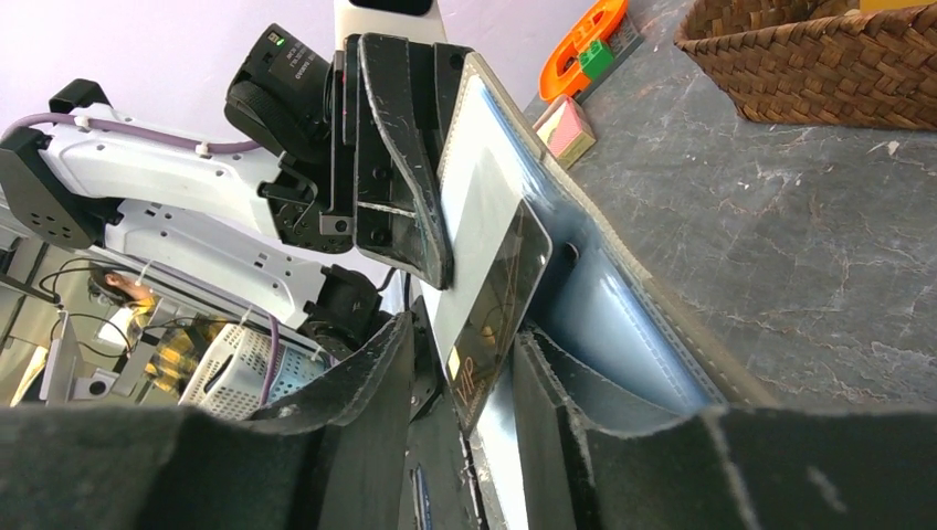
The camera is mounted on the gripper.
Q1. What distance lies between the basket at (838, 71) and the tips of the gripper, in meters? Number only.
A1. 0.220

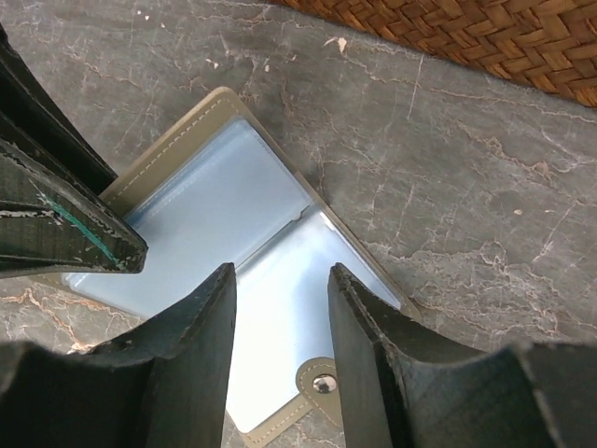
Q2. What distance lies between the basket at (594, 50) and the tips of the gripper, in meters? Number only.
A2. 0.141

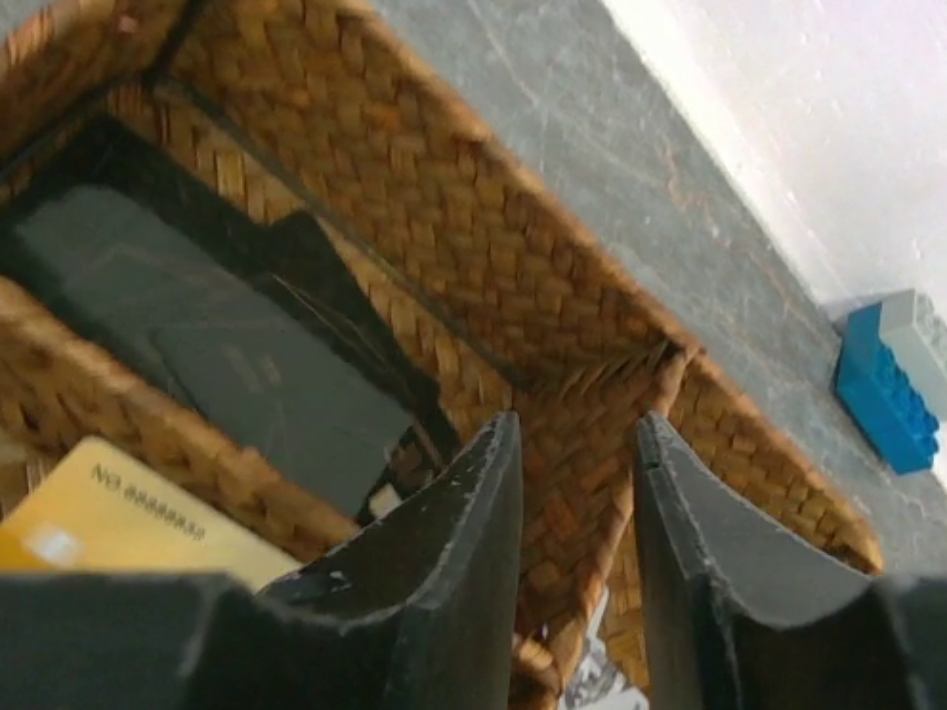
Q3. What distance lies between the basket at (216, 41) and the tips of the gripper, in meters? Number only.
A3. 0.135

